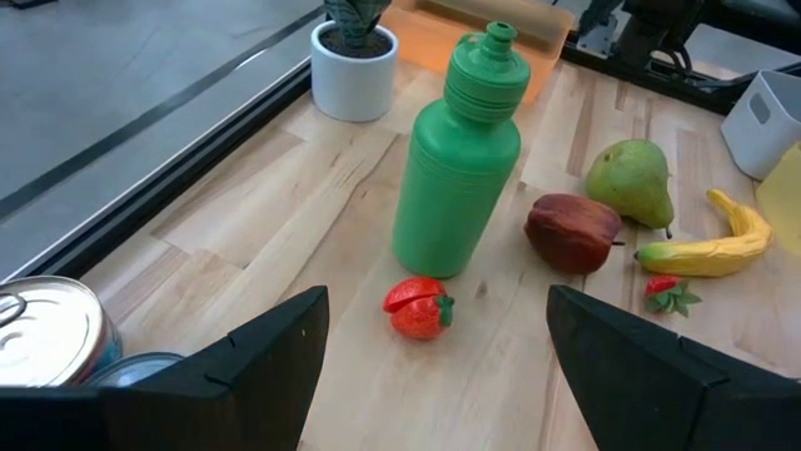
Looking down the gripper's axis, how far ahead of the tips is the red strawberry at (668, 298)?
About 20.0 centimeters
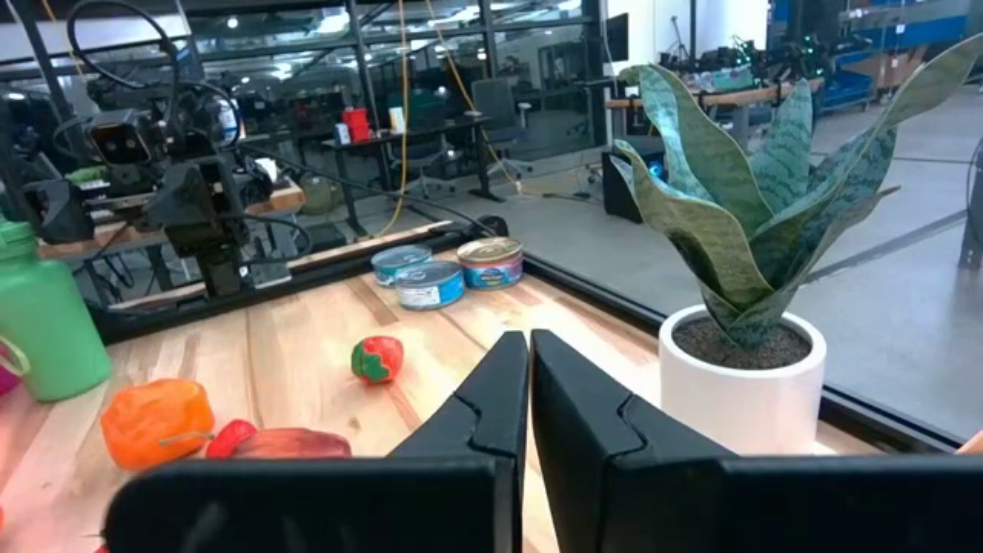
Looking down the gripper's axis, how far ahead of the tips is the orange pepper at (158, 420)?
About 21.0 centimeters
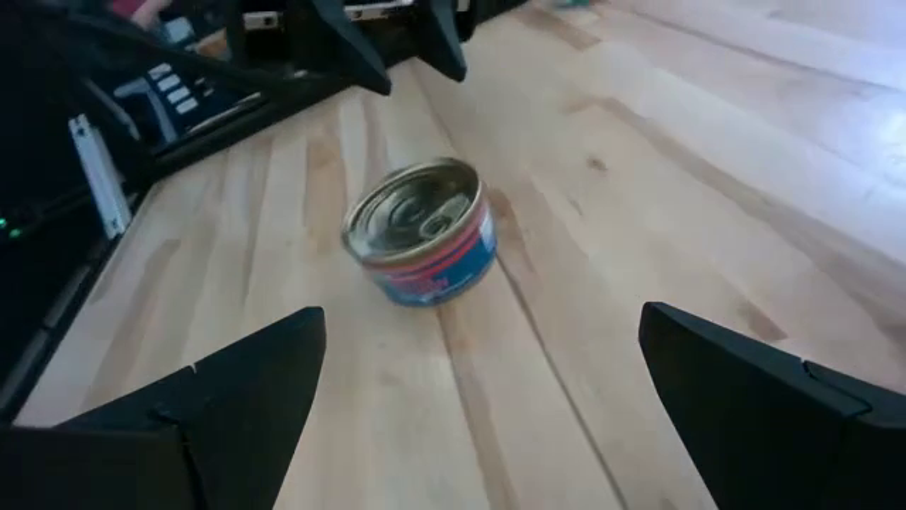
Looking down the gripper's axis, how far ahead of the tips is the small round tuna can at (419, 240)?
About 12.8 centimeters
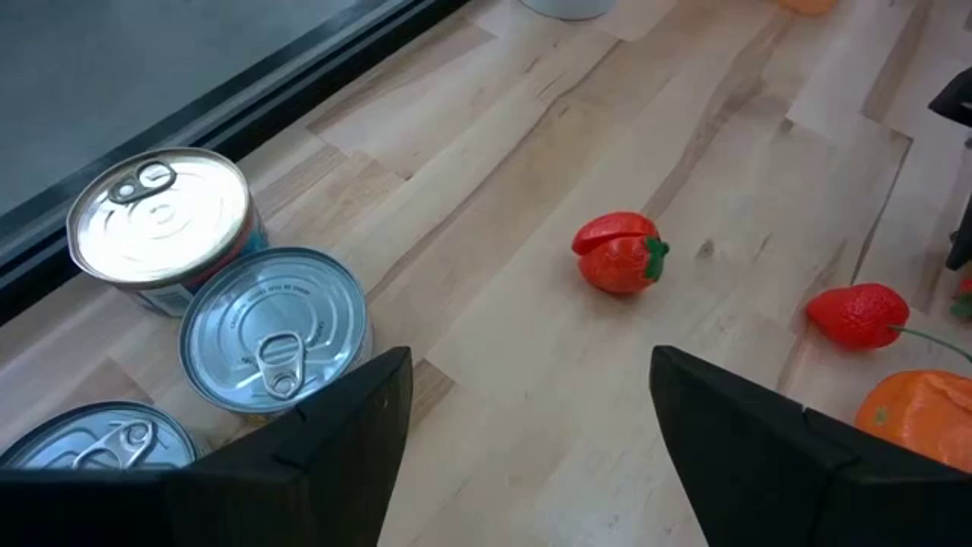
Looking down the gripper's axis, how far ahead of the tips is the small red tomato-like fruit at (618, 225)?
About 16.2 centimeters
